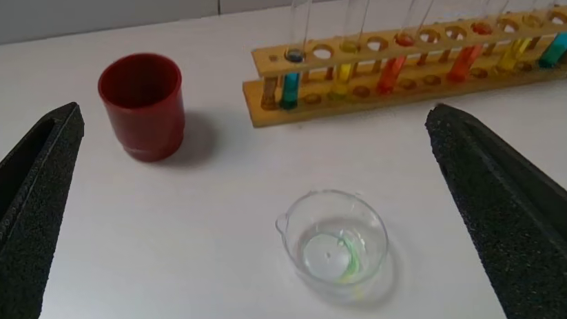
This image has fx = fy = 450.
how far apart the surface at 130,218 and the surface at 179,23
11.4 inches

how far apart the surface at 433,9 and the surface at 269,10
9.3 inches

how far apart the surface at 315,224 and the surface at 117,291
7.5 inches

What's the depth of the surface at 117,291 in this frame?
14.8 inches

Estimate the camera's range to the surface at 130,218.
16.4 inches

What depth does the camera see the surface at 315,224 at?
17.0 inches

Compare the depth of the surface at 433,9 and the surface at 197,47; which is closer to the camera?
The surface at 197,47

